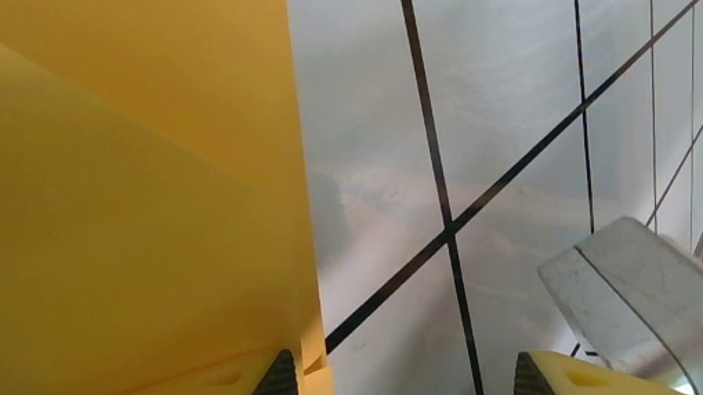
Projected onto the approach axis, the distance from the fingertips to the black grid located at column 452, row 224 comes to 2.3in.
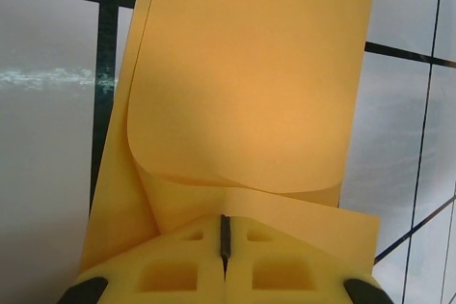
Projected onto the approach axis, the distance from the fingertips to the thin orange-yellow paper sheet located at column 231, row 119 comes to 0.6in.
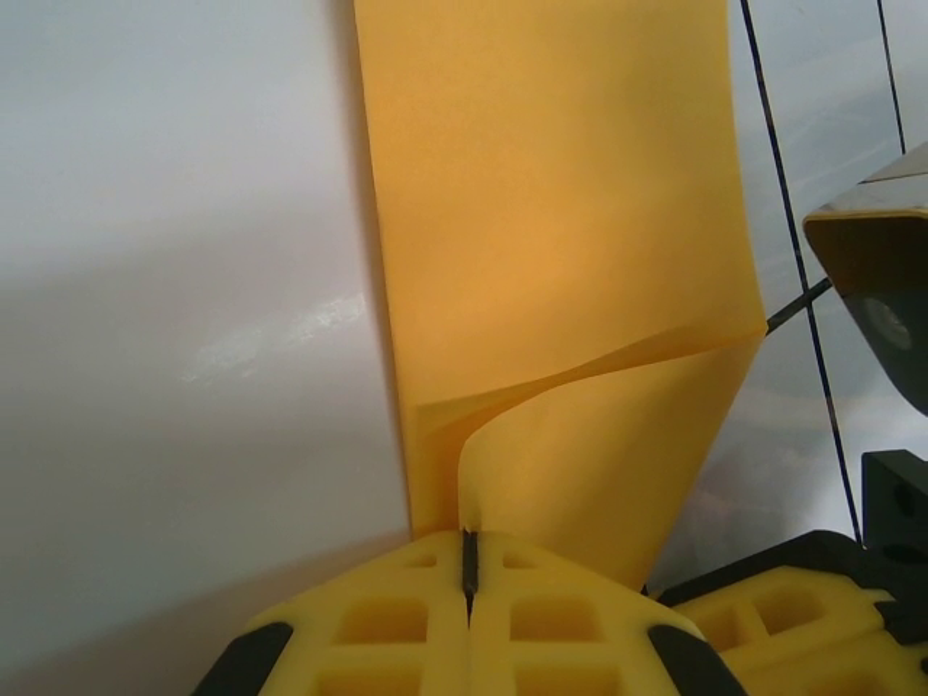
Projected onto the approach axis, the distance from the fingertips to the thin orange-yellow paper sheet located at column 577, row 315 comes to 1.3in.
